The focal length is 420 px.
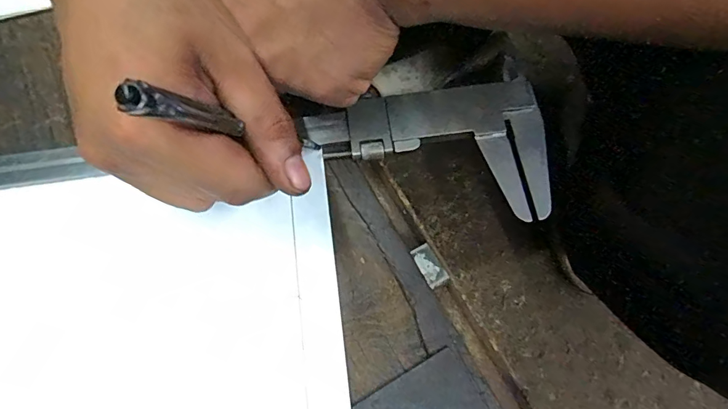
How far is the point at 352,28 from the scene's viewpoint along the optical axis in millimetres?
184

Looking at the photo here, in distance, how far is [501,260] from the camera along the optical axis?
52.3cm

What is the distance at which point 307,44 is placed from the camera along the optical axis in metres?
0.188

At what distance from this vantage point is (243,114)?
0.161m

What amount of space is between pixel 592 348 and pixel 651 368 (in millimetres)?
71

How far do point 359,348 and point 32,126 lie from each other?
242mm

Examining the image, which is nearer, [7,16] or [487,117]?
[487,117]

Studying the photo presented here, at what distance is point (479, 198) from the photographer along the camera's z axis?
553 millimetres

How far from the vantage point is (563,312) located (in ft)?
1.664

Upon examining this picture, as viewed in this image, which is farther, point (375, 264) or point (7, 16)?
point (7, 16)

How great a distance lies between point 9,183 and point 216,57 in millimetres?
180

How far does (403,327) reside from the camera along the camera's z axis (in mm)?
215

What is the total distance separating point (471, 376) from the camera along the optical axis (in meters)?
0.205

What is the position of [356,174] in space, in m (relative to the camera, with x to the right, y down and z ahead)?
(-0.005, -0.018, 0.248)

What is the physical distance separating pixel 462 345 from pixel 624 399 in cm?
38.4

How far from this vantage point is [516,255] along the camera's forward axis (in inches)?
20.60

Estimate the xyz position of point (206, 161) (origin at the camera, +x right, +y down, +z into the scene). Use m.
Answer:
(-0.057, -0.016, 0.153)

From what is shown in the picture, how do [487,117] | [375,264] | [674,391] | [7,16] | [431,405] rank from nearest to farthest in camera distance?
[431,405], [375,264], [487,117], [7,16], [674,391]

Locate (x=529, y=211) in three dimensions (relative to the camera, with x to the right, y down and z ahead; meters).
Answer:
(0.090, 0.004, 0.230)

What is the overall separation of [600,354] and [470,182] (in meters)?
0.254

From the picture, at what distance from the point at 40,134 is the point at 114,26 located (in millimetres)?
163

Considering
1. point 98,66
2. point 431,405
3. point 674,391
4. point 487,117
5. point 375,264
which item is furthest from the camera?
point 674,391

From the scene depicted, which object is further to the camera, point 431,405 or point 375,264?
point 375,264
